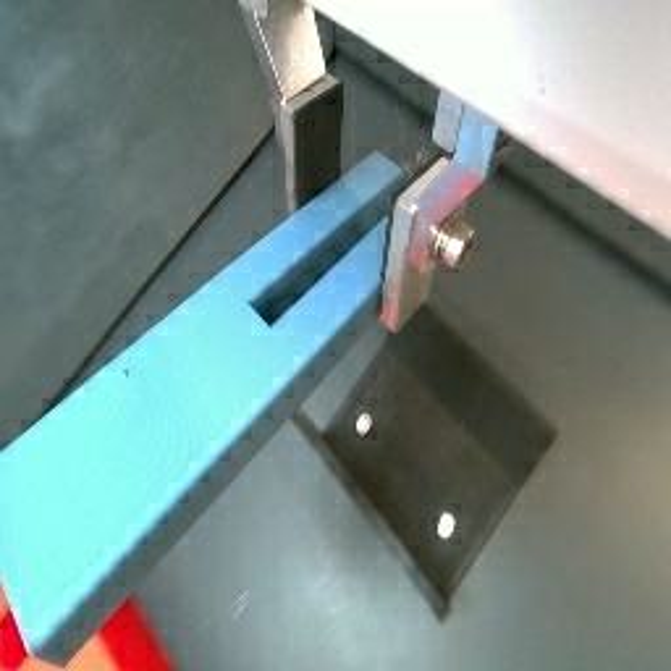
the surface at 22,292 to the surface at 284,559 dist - 29 cm
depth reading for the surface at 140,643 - 29 cm
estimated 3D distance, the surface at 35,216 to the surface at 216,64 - 19 cm
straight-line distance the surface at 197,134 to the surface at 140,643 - 32 cm
